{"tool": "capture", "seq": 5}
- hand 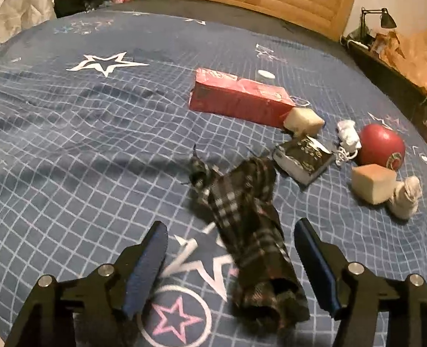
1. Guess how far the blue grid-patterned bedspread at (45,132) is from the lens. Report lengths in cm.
18.7 centimetres
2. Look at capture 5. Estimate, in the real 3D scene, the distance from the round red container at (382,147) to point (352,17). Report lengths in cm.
181.7 centimetres
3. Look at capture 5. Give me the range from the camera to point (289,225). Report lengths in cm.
17.5 centimetres
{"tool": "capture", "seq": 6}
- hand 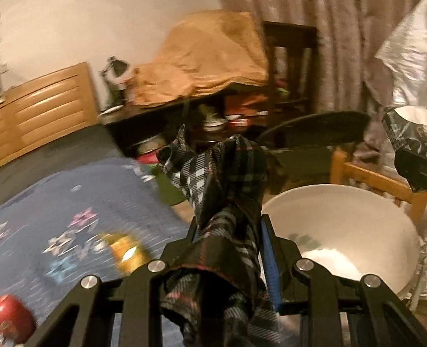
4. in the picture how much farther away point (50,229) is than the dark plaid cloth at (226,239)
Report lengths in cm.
33.6 centimetres
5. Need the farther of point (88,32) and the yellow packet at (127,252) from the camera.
point (88,32)
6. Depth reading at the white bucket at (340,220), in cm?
37.3 centimetres
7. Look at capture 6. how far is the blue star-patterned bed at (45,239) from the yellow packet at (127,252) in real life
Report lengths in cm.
28.8 centimetres
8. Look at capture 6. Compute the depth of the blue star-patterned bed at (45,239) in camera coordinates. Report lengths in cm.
39.1 centimetres
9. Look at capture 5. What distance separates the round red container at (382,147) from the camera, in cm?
23.2 centimetres
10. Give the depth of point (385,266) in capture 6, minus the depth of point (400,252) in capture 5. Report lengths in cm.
10.3 centimetres
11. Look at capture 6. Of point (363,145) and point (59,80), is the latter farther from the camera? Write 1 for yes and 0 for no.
1
